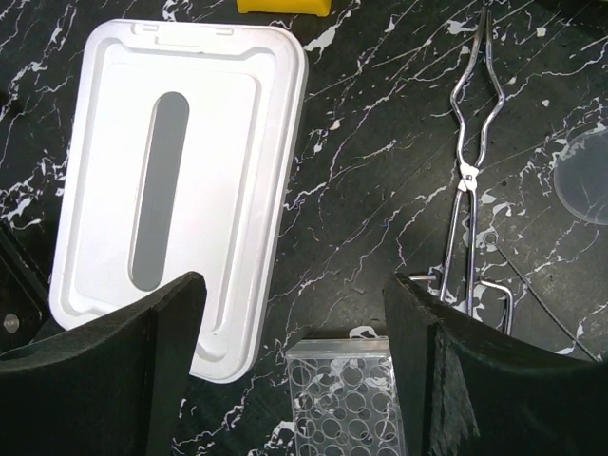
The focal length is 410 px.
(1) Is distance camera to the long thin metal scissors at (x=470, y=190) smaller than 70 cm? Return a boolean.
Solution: True
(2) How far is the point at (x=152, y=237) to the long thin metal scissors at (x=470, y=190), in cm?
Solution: 25.6
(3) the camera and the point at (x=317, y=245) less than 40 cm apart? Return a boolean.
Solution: True
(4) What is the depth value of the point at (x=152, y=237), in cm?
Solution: 35.3
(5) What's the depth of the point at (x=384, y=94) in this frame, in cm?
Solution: 30.8
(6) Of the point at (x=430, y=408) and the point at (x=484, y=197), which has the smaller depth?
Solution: point at (x=430, y=408)
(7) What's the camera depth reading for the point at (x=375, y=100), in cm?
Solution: 31.0
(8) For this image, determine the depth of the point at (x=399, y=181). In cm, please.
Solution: 30.4
